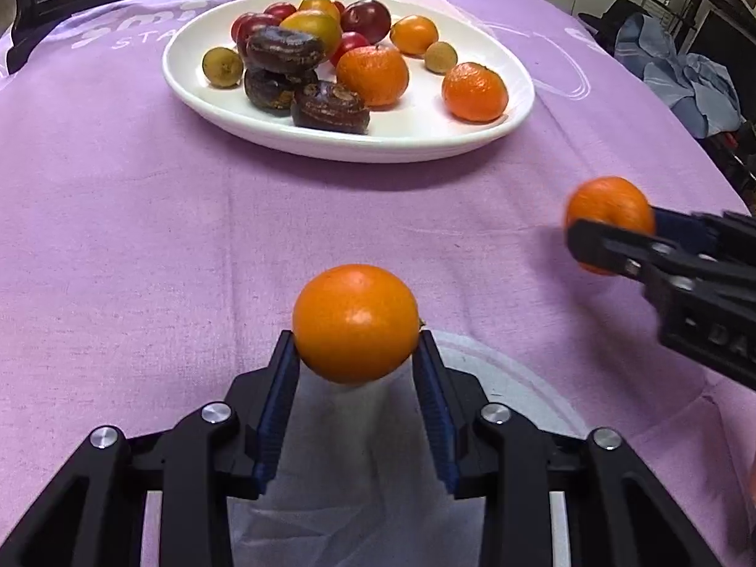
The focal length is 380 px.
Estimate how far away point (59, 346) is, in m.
0.120
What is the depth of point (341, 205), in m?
0.181
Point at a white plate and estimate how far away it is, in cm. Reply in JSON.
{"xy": [420, 127], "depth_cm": 21.7}
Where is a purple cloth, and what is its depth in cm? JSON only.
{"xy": [83, 256], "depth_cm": 14.6}
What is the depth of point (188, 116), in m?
0.211
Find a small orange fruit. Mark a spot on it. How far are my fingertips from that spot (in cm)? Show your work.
Where the fingertips would meet: at (353, 347), depth: about 13.1 cm
Small orange fruit: at (354, 320), depth: about 10.1 cm
Forward = object depth - fingertip depth = 10.1 - 13.1 = -3.0 cm
Right of the fingertips: about 0.0 cm
Down from the fingertips: about -1.5 cm
Distance = sqrt(forward^2 + right^2 + down^2) = sqrt((-3.0)^2 + 0.0^2 + (-1.5)^2) = 3.4 cm
